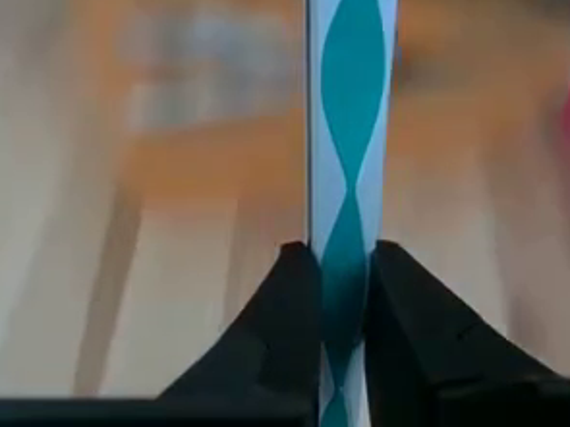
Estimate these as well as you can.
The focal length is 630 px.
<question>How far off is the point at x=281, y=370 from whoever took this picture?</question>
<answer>About 6.5 centimeters</answer>
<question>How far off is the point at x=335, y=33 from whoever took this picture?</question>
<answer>About 8.0 centimeters</answer>
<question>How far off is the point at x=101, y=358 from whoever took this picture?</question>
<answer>About 25.8 centimeters</answer>
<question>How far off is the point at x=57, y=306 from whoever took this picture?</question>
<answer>About 26.7 centimeters</answer>
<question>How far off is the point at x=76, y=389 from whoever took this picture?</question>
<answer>About 24.9 centimeters</answer>
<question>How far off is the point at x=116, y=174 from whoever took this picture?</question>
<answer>About 31.4 centimeters</answer>
